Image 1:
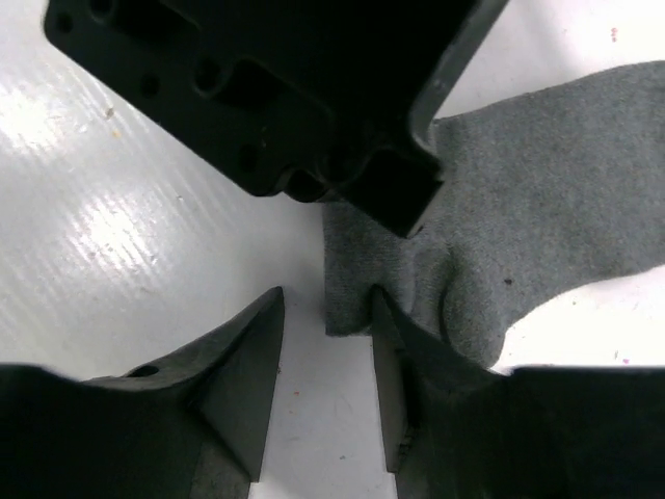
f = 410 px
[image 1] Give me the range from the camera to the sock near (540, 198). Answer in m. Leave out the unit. 0.163
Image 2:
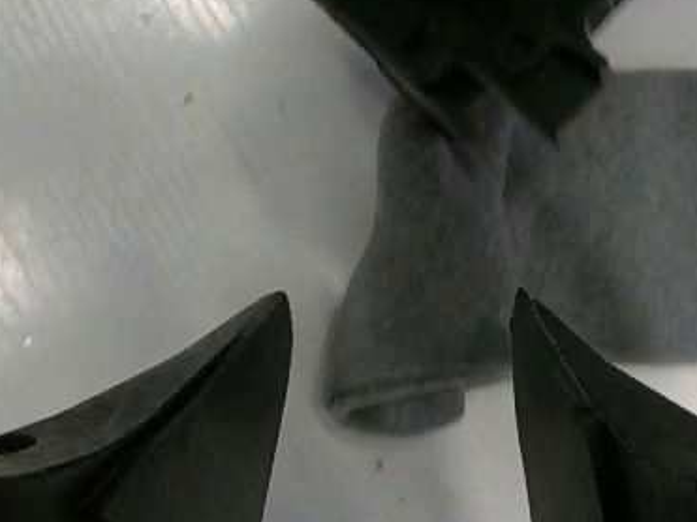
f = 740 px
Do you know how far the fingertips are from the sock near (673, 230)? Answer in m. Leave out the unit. 0.108
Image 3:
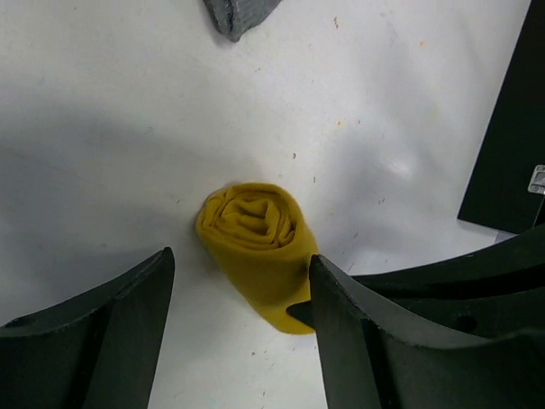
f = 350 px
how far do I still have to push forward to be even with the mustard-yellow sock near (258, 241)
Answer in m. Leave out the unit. 0.012
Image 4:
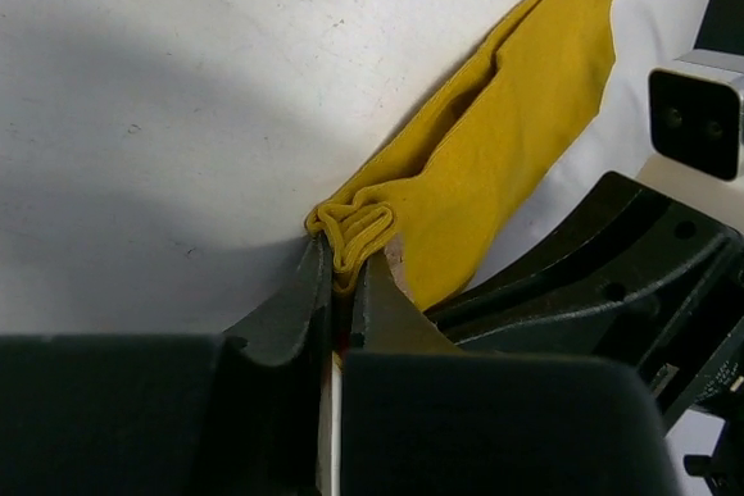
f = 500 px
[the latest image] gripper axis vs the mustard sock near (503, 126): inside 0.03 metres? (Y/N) N
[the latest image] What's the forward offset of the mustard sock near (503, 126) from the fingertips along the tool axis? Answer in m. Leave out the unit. 0.063
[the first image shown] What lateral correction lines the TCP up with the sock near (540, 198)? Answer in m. 0.085 to the right
